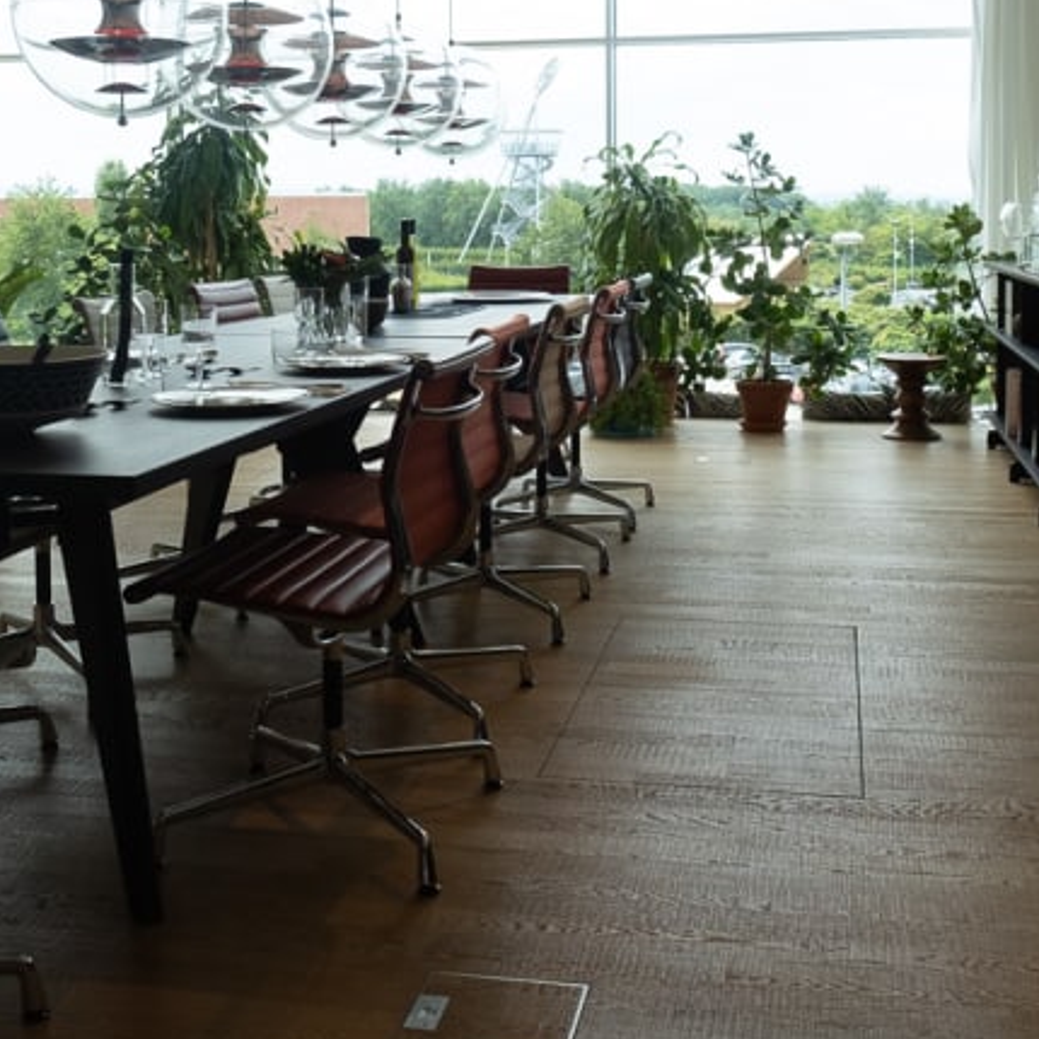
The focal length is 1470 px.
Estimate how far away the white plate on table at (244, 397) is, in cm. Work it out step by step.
Endpoints: (153, 398), (316, 403)
Actual span ≈ 32.0 cm
Span in pixels = √((316 − 153)² + (403 − 398)²) = 163 px
Distance from the camera = focal length × actual span ÷ span in pixels = 1470 × 32.0 ÷ 163 = 288.6 cm
